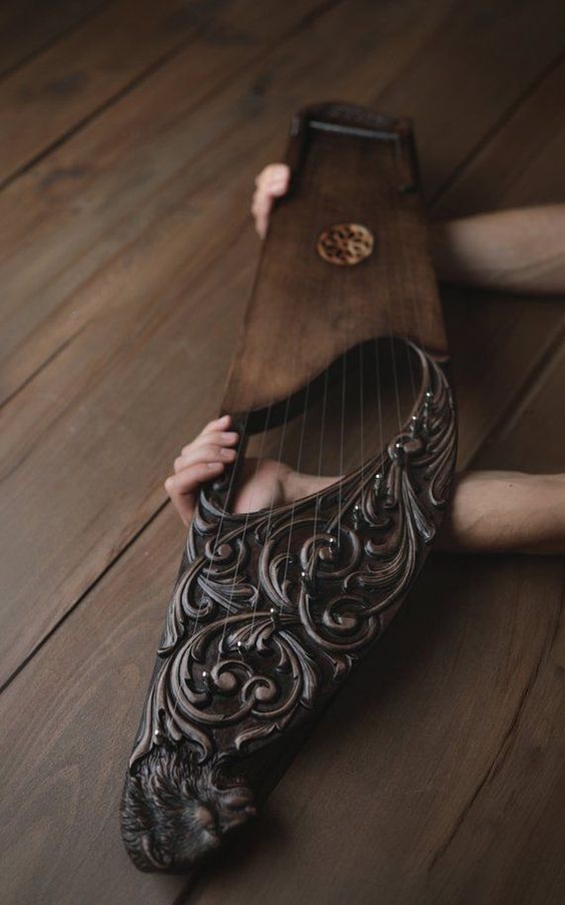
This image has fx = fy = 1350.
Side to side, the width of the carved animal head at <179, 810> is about 0.109 meters.
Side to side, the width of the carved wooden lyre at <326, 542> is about 0.198 meters.
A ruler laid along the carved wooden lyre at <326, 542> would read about 0.723 meters.
